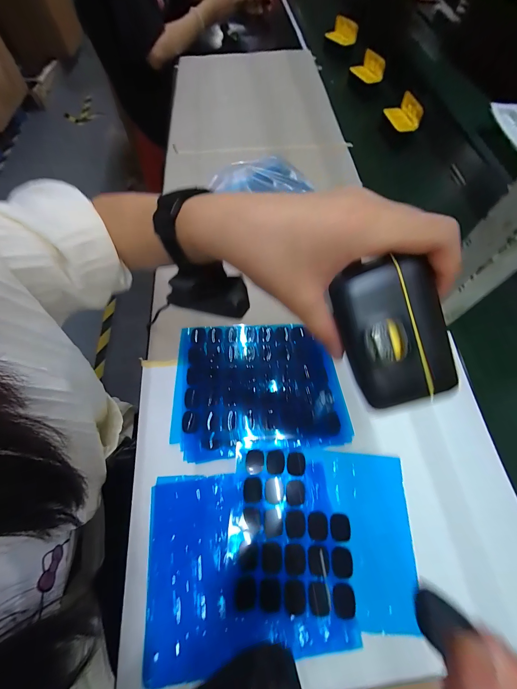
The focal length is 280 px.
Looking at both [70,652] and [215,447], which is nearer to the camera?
[70,652]

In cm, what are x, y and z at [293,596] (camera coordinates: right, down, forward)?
(3.2, 23.1, 25.4)

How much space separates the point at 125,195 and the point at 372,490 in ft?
1.219

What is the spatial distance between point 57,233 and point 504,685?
310 mm

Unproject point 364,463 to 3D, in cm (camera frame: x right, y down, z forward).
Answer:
(11.5, 13.0, 30.2)

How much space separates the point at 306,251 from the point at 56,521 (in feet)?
0.755

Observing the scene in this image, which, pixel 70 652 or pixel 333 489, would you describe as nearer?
pixel 70 652

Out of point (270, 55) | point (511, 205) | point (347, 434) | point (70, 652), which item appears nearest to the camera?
point (70, 652)

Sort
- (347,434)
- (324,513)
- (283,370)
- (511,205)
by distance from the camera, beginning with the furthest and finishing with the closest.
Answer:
(283,370) → (347,434) → (324,513) → (511,205)

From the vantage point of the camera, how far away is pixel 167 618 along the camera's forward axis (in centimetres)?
24.6

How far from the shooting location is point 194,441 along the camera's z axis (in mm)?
307

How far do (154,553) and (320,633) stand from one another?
16.6 centimetres

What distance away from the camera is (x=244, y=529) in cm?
27.6

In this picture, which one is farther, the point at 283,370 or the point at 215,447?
the point at 283,370

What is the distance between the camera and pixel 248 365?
35.1 centimetres

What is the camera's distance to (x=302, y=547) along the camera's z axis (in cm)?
27.0

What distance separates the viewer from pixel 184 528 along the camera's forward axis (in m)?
0.279

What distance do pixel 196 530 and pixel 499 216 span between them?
0.404 meters

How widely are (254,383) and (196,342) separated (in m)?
0.093

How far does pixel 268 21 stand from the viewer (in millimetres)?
889

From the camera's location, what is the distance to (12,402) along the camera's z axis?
155mm

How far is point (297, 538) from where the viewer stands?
0.274m

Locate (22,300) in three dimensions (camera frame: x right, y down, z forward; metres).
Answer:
(-0.161, -0.030, 0.189)
